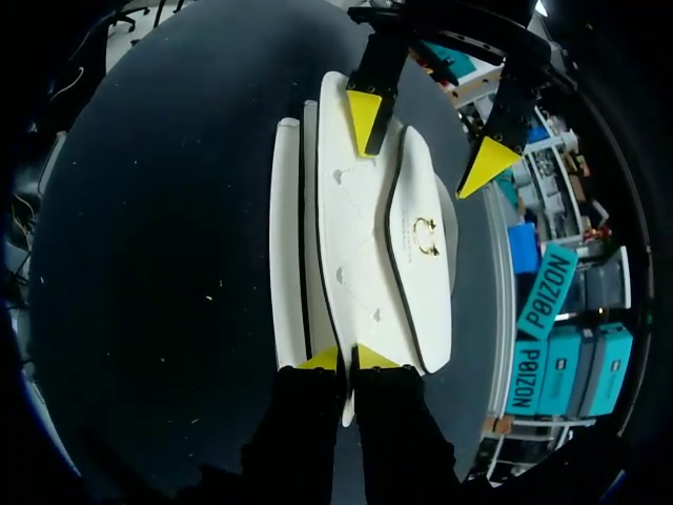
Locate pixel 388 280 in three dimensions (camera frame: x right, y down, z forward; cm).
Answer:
(2.3, 1.1, 12.8)

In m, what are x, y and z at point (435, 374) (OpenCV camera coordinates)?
(0.105, 0.137, 0.231)

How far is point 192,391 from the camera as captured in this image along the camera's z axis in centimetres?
8.5

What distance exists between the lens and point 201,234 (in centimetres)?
10.3

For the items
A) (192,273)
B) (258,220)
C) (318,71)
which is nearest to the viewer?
(192,273)

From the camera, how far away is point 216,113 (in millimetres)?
109

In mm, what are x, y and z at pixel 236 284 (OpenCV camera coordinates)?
(-64, 13, 114)

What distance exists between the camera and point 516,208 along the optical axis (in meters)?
1.735

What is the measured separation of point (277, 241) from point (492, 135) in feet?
0.456

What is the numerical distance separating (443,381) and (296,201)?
0.271m

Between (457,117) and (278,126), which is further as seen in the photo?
(457,117)

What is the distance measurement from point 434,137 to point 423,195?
0.868 ft

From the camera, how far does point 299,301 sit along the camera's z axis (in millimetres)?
135

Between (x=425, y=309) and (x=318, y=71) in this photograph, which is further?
(x=318, y=71)

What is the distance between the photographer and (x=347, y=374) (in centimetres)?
9.0

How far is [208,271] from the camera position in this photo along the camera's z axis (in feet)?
0.342

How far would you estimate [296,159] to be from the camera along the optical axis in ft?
0.484

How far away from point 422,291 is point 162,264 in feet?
0.511

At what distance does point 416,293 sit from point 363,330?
0.045 metres

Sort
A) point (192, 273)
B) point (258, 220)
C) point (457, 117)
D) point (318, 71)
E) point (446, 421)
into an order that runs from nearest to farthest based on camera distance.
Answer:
point (192, 273)
point (258, 220)
point (318, 71)
point (446, 421)
point (457, 117)

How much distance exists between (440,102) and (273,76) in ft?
1.571

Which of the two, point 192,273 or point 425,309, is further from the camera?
point 425,309

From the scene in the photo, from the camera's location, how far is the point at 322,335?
0.393ft
